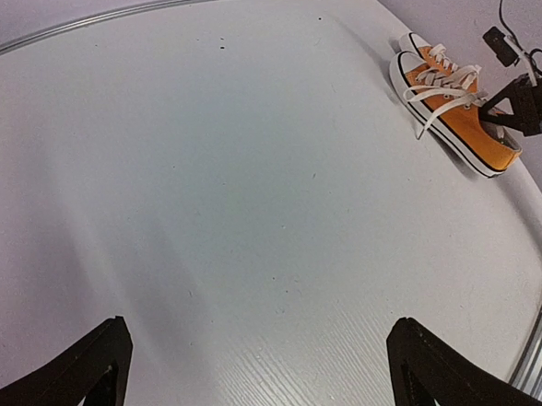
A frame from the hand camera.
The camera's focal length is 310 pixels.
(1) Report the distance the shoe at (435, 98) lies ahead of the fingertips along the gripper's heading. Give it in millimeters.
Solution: ~353 mm
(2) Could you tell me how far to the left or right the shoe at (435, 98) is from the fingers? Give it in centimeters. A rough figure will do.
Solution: 25 cm to the right
